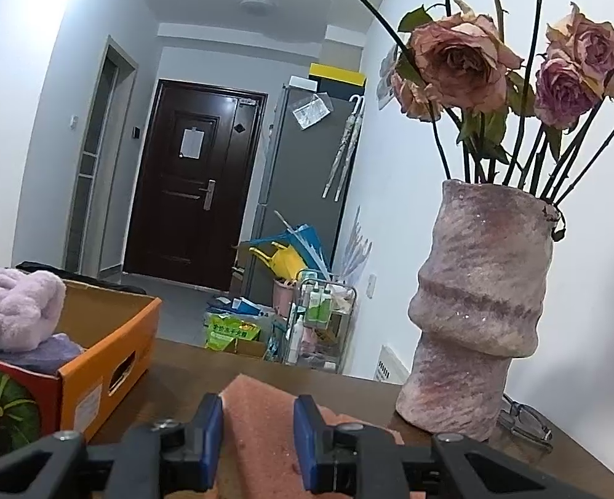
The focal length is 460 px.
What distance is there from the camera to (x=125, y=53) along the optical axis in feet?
11.408

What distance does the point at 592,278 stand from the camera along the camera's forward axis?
514 mm

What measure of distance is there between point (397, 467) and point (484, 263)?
333 millimetres

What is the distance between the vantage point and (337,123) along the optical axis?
9.737ft

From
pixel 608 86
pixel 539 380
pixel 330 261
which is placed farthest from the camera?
pixel 330 261

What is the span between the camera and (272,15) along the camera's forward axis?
3.791 m

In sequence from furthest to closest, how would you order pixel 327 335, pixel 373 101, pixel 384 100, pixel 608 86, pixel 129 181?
pixel 129 181
pixel 373 101
pixel 384 100
pixel 327 335
pixel 608 86

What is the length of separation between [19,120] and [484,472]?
9.841 feet

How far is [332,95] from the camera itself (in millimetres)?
3045

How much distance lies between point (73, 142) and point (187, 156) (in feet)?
5.477

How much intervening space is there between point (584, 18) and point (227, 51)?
185.93 inches

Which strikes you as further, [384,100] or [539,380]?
[384,100]

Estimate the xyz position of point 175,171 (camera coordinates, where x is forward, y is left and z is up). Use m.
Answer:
(4.603, 1.349, 0.832)

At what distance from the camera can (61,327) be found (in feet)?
1.344

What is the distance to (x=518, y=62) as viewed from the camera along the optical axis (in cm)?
26.4

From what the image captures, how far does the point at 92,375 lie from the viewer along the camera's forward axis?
243 millimetres

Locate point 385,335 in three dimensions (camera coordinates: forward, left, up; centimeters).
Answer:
(145.7, -25.7, -27.5)

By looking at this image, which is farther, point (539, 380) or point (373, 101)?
point (373, 101)

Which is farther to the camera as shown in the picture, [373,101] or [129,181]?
[129,181]

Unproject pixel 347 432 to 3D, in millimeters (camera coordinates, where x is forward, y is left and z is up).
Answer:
(105, -10, -44)

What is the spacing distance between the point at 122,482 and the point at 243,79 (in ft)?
15.965

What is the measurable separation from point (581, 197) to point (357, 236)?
5.721ft

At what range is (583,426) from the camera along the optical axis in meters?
0.452
